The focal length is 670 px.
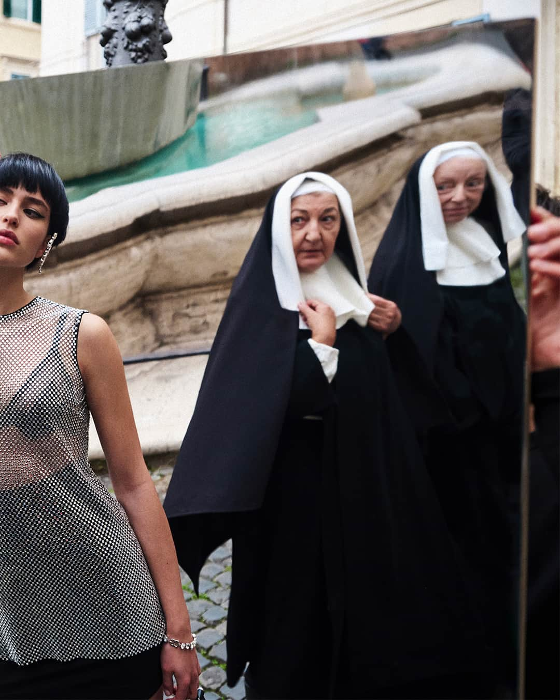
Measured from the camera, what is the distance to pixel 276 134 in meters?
1.69

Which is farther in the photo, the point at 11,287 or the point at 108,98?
the point at 108,98

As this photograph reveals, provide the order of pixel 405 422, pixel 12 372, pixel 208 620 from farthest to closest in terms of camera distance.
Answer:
pixel 208 620
pixel 405 422
pixel 12 372

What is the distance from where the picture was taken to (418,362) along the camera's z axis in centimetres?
160

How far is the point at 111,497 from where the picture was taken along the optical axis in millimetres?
1458

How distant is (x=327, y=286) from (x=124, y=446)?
61cm

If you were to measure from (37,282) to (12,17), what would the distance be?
14830 mm

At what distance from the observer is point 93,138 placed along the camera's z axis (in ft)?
6.00

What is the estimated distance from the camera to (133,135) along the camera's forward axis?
1801mm

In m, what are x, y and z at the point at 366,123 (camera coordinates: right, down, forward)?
(0.21, -0.54, 1.61)

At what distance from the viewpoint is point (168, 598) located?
148 cm

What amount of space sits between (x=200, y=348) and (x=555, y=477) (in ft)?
3.05

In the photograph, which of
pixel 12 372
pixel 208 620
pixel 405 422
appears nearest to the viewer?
pixel 12 372

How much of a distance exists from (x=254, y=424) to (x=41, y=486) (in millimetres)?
510

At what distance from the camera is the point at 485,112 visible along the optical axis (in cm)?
152

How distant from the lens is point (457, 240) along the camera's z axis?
5.22 ft

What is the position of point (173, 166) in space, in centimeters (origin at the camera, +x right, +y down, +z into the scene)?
(-28, -49, 179)

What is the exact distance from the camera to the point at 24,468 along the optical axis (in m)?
1.34

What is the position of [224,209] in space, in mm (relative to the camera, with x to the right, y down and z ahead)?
(-143, -362, 1735)

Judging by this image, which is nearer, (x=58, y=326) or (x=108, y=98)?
(x=58, y=326)

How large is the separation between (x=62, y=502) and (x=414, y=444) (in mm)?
797

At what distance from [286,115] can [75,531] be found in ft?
3.57

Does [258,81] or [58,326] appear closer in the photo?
[58,326]
